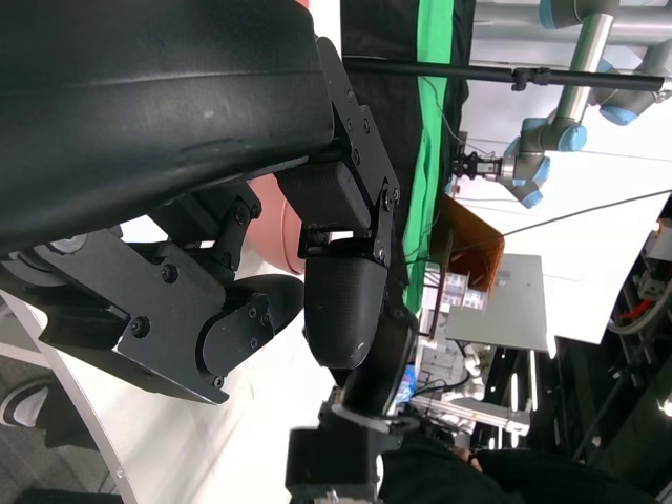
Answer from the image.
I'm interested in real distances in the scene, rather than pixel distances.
dist pixel (639, 205) to pixel (363, 323):
238 cm
distance from camera to pixel (603, 265):
224 cm
est. distance pixel (520, 361) to pixel (540, 422):
78 cm
depth separation pixel (363, 323) to pixel (291, 338):
48 cm
viewer distance to pixel (520, 361):
454 cm
pixel (437, 101) z-depth:
99 cm
camera depth of pixel (639, 205):
200 cm
